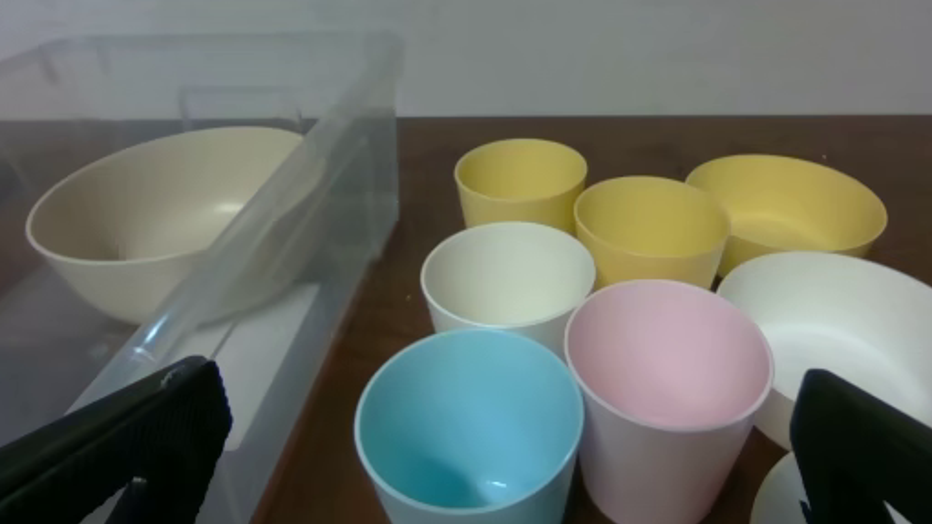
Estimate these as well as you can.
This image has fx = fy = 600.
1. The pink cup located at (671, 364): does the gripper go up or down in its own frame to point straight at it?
Down
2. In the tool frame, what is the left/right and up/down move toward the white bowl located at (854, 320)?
Right 192 mm and down 125 mm
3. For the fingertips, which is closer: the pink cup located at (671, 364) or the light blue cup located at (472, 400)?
The light blue cup
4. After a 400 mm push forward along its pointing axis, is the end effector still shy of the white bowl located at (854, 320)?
No
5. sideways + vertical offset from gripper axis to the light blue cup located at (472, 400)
Left 12 mm and down 106 mm
